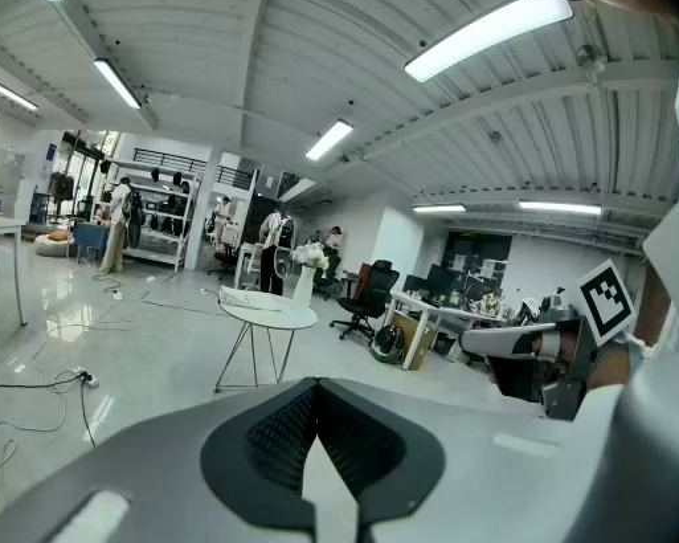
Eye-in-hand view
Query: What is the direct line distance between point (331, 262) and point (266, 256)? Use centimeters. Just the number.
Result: 162.6
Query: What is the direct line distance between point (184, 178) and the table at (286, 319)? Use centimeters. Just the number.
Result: 374.3
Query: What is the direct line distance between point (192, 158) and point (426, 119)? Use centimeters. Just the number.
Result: 700.3
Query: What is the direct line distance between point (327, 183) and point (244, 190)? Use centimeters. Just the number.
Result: 321.4
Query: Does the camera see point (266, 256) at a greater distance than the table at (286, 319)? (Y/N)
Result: Y
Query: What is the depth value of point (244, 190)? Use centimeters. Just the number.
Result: 613.5
